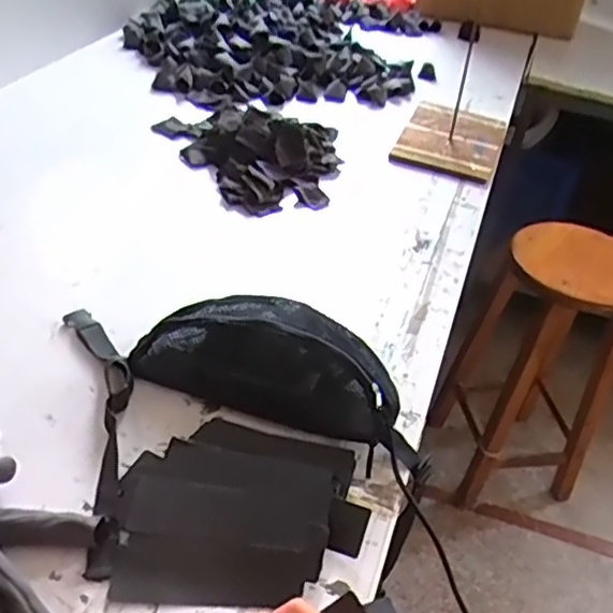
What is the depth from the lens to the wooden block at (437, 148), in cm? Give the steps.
Opposite edges: (401, 131), (500, 157)
True size across the line of sight ≈ 19.0 cm
Apparent size = √((500 - 401)² + (157 - 131)²) = 102 px
Focal length ≈ 670 px
Depth = focal length · true size / apparent size = 670 · 19.0 / 102 = 124.8 cm
